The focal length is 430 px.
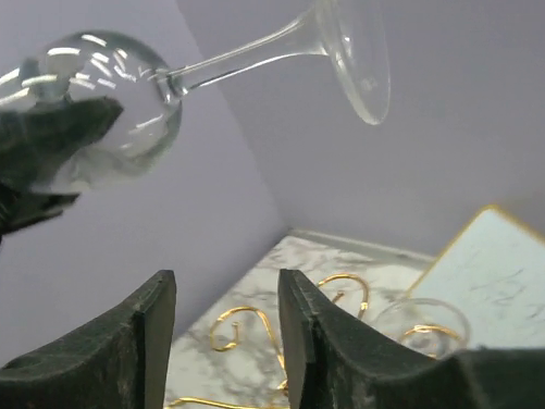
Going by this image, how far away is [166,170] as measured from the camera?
0.92 meters

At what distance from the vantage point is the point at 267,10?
0.76m

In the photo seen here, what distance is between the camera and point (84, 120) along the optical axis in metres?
0.17

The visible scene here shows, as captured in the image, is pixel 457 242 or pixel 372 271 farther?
pixel 372 271

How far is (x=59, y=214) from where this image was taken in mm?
279

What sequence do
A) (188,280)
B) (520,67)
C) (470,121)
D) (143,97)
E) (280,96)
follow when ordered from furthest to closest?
(188,280), (280,96), (470,121), (520,67), (143,97)

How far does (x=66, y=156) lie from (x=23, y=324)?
0.73 meters

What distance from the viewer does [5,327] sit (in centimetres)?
73.7

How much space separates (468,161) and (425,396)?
0.71m

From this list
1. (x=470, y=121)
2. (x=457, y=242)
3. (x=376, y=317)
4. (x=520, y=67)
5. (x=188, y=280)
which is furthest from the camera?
(x=188, y=280)

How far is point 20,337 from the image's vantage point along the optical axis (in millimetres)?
755

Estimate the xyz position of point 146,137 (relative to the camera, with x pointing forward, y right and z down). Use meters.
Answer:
(0.175, -0.052, -0.028)

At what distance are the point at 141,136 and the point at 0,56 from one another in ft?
2.27

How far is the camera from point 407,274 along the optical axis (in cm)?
84.3

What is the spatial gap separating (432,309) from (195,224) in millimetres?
537

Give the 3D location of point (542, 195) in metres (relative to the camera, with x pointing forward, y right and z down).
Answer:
(0.633, 0.386, -0.013)

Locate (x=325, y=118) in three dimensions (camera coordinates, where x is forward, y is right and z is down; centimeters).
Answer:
(82.8, 10.0, -16.3)

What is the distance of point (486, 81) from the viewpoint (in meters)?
0.59

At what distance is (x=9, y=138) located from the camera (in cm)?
19.2

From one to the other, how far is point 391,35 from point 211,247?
60.8 centimetres

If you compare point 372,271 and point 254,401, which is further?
point 372,271

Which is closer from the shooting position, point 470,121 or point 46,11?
point 470,121

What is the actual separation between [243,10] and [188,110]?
248 mm
